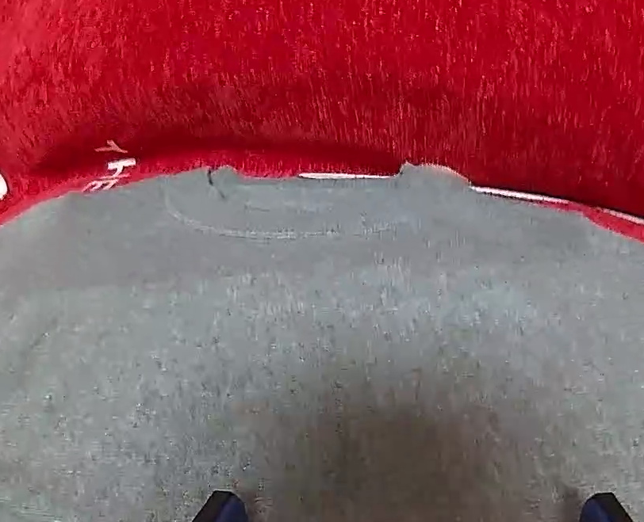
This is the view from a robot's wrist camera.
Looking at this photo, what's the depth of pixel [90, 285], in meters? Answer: 0.217
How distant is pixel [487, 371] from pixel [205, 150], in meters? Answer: 0.271
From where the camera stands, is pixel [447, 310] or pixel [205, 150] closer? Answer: pixel [447, 310]
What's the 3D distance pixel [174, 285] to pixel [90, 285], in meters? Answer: 0.047
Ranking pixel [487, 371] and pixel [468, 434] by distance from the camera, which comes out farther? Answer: pixel [487, 371]
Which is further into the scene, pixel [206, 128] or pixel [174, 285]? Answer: pixel [206, 128]
